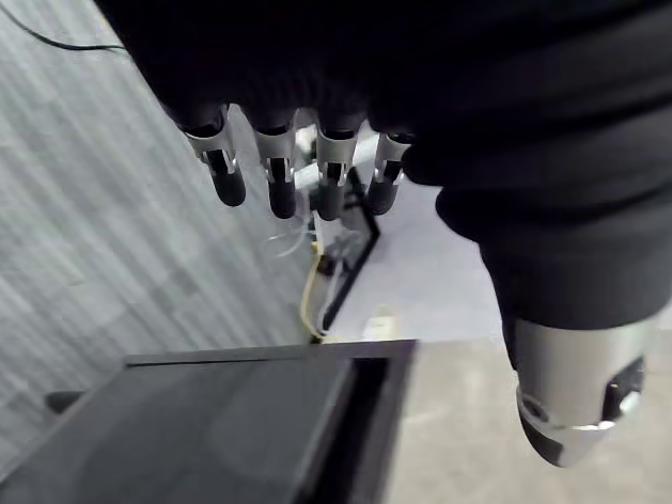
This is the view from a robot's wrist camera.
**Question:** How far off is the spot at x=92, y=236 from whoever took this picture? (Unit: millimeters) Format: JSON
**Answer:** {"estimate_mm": 623}

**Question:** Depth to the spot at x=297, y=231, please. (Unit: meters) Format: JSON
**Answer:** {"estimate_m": 1.086}

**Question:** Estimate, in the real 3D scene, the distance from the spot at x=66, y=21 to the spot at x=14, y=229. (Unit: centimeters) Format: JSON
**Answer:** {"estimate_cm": 45.2}

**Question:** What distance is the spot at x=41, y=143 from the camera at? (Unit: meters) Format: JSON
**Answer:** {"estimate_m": 0.590}

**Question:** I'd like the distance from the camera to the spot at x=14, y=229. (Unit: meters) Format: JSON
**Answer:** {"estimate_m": 0.534}

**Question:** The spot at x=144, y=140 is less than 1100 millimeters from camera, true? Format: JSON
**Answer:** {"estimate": true}

